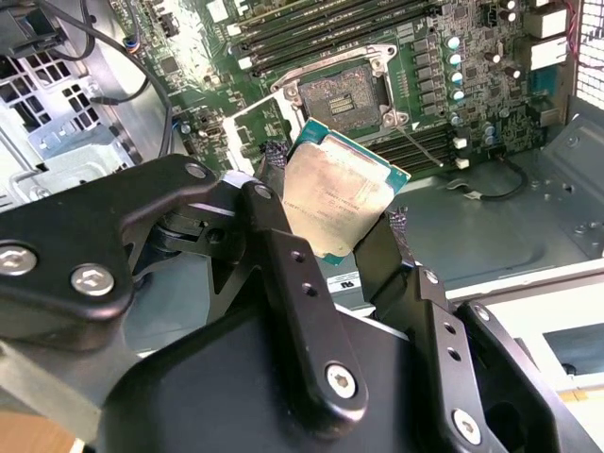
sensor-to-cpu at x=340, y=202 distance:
14.2 cm
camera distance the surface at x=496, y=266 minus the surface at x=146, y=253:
14.4 cm
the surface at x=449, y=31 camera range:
27.7 cm
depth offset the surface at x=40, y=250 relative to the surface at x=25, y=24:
-15.9 cm
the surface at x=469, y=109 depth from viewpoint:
31.0 cm
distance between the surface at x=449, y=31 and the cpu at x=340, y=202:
21.5 cm
